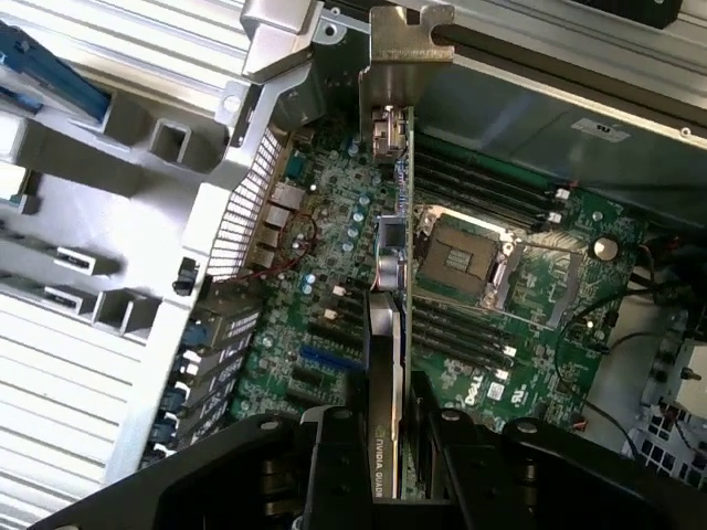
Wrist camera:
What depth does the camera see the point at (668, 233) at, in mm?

364 millimetres

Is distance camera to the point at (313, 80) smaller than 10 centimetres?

no

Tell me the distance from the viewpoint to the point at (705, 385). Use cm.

27.8 centimetres

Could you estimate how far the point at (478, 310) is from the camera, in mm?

364 millimetres

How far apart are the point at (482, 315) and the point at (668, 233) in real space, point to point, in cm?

17.4 centimetres

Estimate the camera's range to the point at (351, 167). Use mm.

370 millimetres

